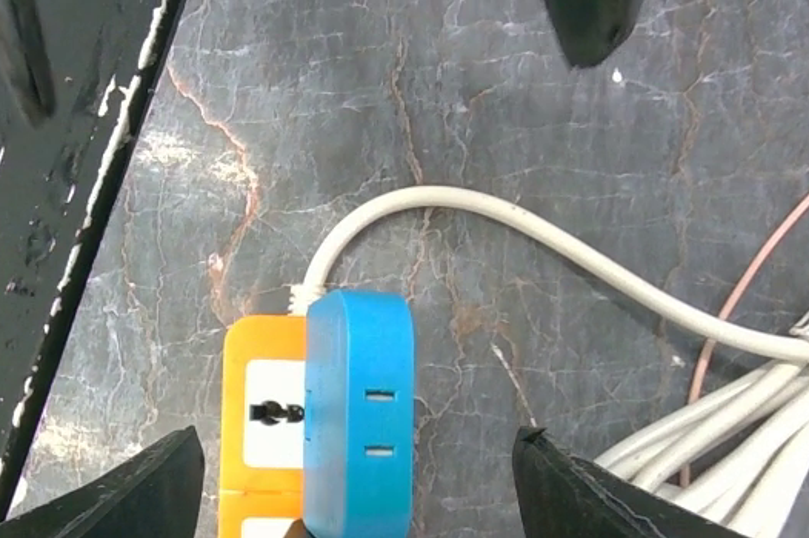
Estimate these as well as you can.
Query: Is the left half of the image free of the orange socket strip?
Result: no
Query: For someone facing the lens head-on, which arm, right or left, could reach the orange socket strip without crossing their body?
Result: right
